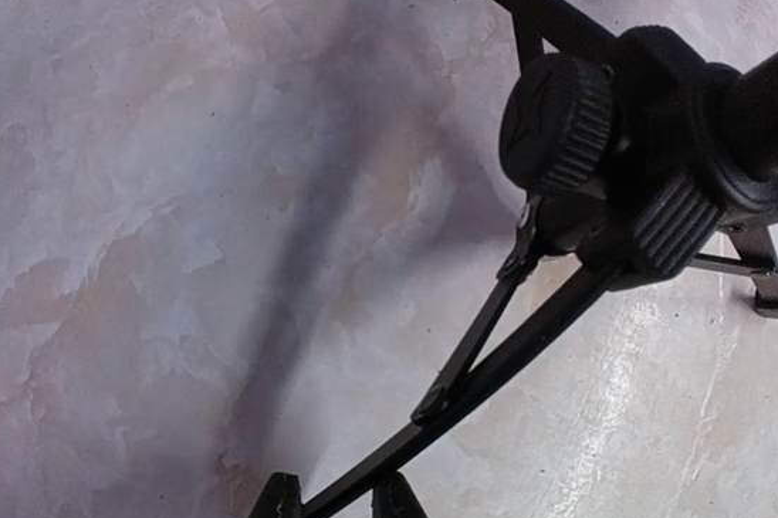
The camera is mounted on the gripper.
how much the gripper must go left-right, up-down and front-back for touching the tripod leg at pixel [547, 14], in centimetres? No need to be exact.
4 centimeters to the right, 9 centimeters up, 4 centimeters forward
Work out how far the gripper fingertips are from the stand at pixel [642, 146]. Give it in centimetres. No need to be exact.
about 8 centimeters
